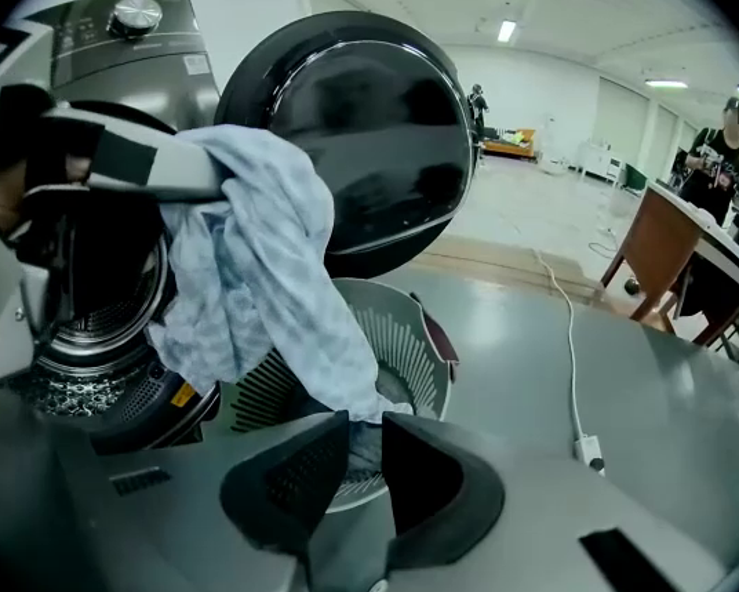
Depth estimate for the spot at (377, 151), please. 271 millimeters
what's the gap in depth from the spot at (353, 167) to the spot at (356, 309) 127 millimeters
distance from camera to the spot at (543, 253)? 1080 millimeters
